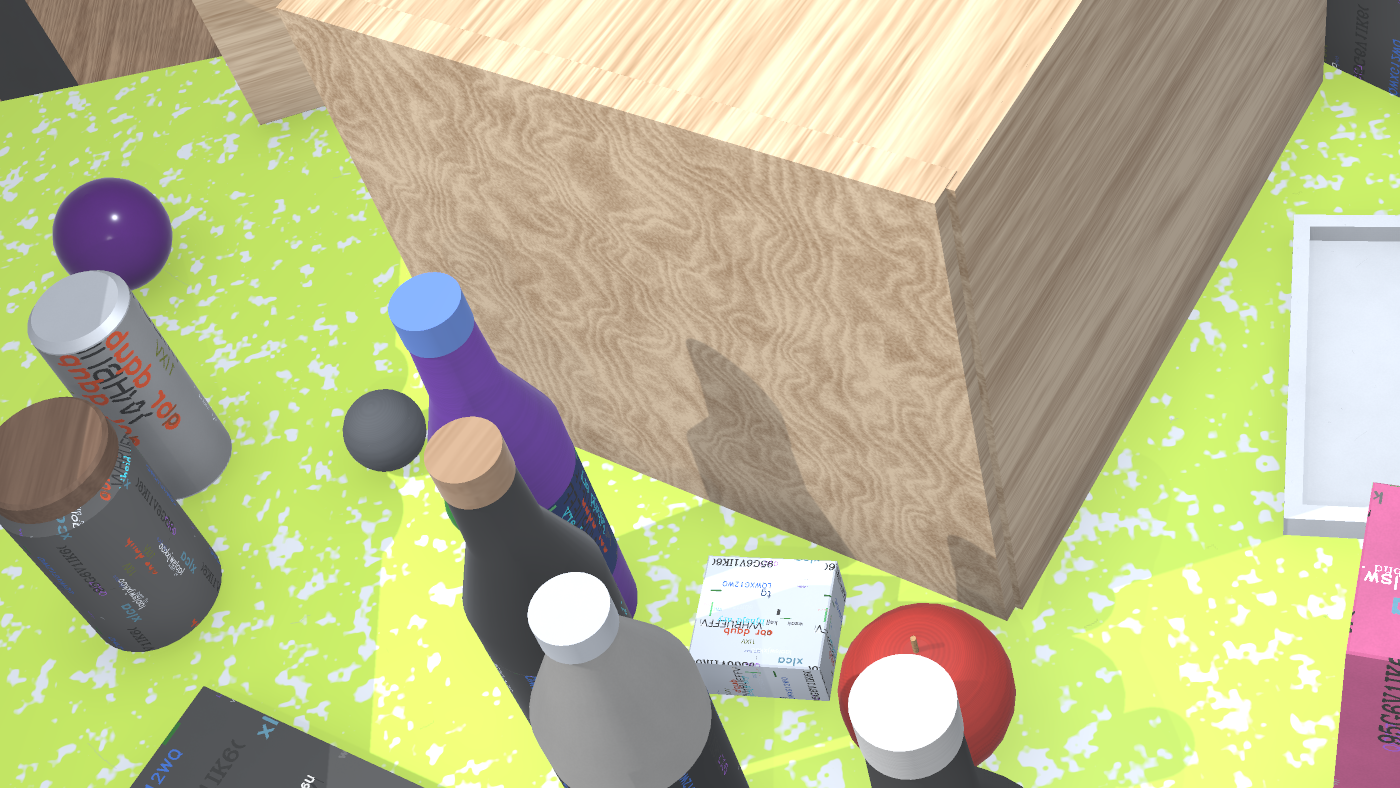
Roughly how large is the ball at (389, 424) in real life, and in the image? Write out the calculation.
Actual size ≈ 4.2 cm
Edges: (355, 459), (413, 401)
Size in the image = √((413 − 355)² + (459 − 401)²) = 82 px
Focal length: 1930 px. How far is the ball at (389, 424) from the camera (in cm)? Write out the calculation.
Distance = focal length × actual size / size in the image = 1930 × 4.2 / 82 = 98.9 cm
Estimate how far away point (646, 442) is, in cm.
94.5
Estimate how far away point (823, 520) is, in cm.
90.4
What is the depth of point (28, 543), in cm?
89.4
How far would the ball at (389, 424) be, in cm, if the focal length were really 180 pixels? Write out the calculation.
Distance = focal length × actual size / size in the image = 180 × 4.2 / 82 = 9.2 cm
